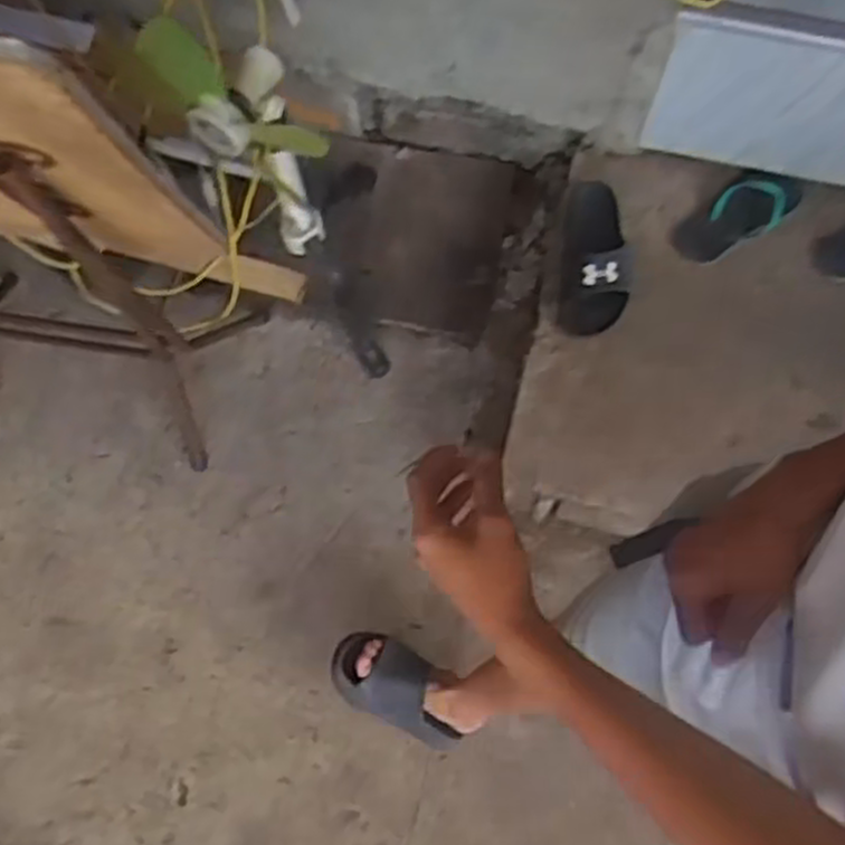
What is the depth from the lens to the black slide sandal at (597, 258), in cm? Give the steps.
Opposite edges: (596, 180), (588, 336)
Physical span parallel to the image plane ≈ 25.4 cm
Apparent span = √((596 - 588)² + (336 - 180)²) = 156 px
Focal length ≈ 890 px
Depth = focal length · physical span / apparent span = 890 · 25.4 / 156 = 144.9 cm
